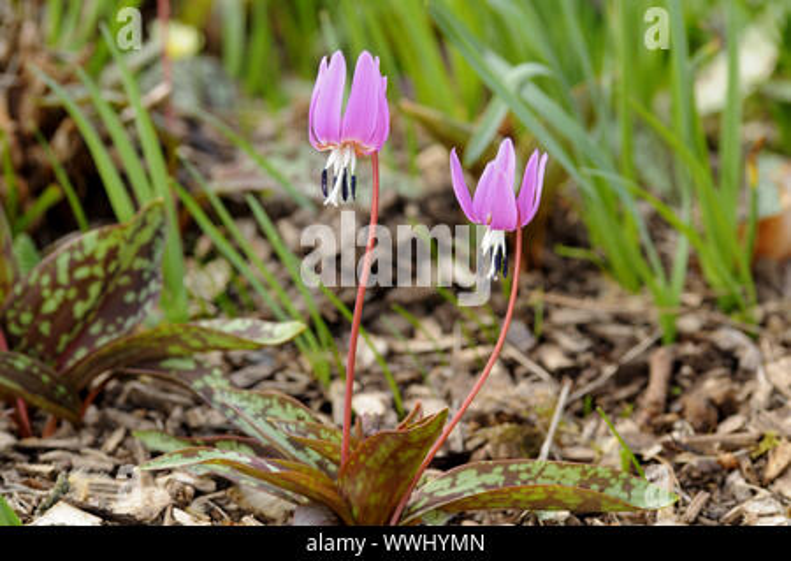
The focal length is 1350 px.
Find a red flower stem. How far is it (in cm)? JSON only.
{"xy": [359, 310], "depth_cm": 46.5}
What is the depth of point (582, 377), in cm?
65.1
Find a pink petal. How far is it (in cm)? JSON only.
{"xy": [329, 102], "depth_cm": 44.0}
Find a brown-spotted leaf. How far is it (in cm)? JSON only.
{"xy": [535, 488], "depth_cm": 47.0}
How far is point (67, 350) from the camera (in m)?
0.58
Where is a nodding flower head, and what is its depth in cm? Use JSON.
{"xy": [348, 125], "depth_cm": 44.0}
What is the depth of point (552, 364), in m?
0.66
